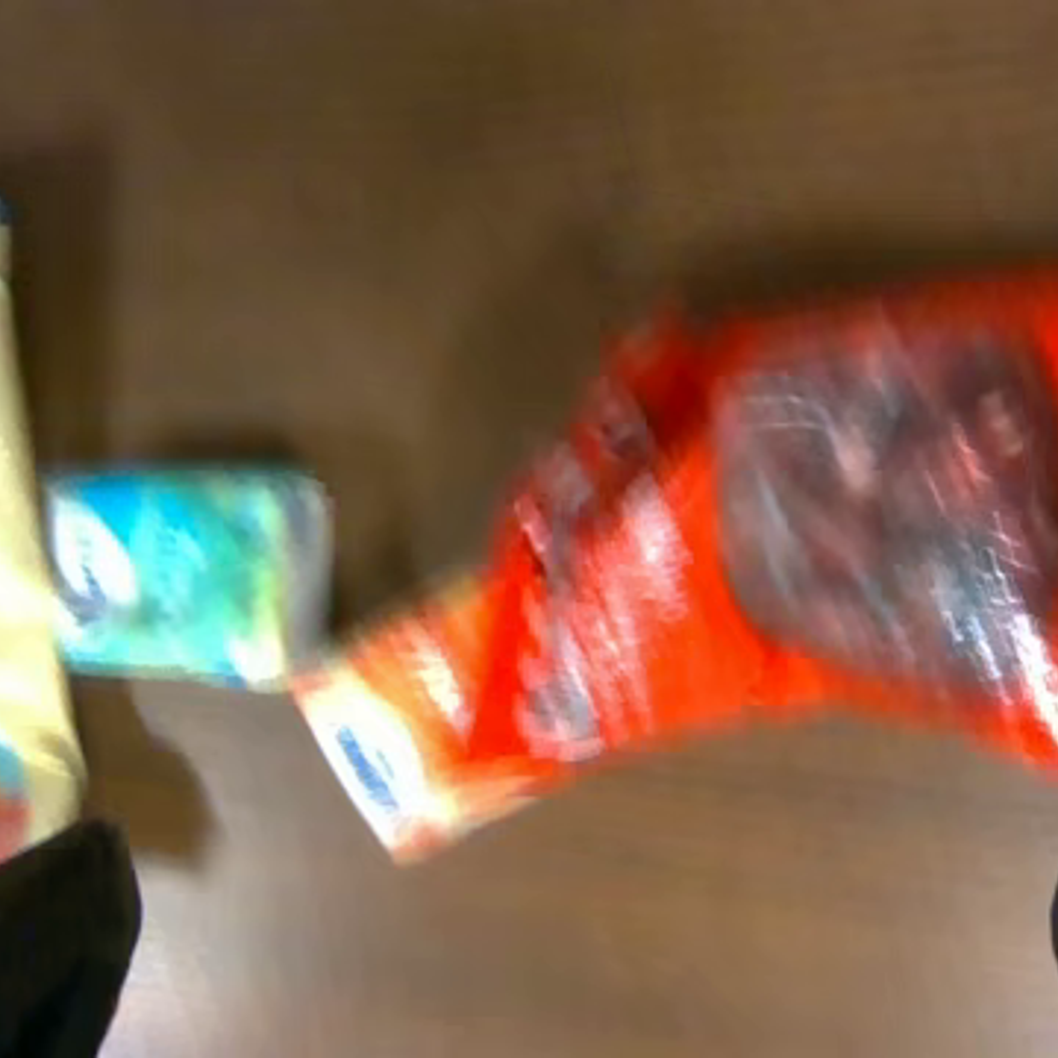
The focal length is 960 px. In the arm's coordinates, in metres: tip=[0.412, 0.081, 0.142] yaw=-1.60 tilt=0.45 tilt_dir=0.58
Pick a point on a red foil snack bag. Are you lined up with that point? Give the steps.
Red foil snack bag: pixel (818, 518)
Going straight down, the gripper lands at: (737, 656)
Gap right in the picture ≈ 0.016 m
Gap up in the picture ≈ 0.030 m
Picture right, in the arm's axes = (cos(yaw), sin(yaw)) = (cos(-1.60), sin(-1.60)) = (-0.029, -1.000)
Picture up, in the arm's axes = (-sin(yaw), cos(yaw)) = (1.000, -0.029)
Move = gap right × picture right + gap up × picture up = 0.016 × (-0.029, -1.000) + 0.030 × (1.000, -0.029) = (0.030, -0.017) m
New position = tip + move = (0.412, 0.081) + (0.030, -0.017) = (0.442, 0.064) m
Distance to move = √(0.030² + (-0.017)²) = 0.034 m
Lined up (within 0.02 m)? 0.034 ≥ 0.02, so no
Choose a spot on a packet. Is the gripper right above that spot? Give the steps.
Packet: pixel (192, 548)
Going straight down, the gripper lands at: (737, 656)
Gap right in the picture ≈ -0.146 m
Gap up in the picture ≈ 0.019 m
Picture right, in the arm's axes = (cos(yaw), sin(yaw)) = (cos(-1.60), sin(-1.60)) = (-0.029, -1.000)
Picture up, in the arm's axes = (-sin(yaw), cos(yaw)) = (1.000, -0.029)
Move = gap right × picture right + gap up × picture up = -0.146 × (-0.029, -1.000) + 0.019 × (1.000, -0.029) = (0.023, 0.145) m
New position = tip + move = (0.412, 0.081) + (0.023, 0.145) = (0.435, 0.226) m
Distance to move = √(0.023² + 0.145²) = 0.147 m
Lined up (within 0.02 m)? 0.147 ≥ 0.02, so no
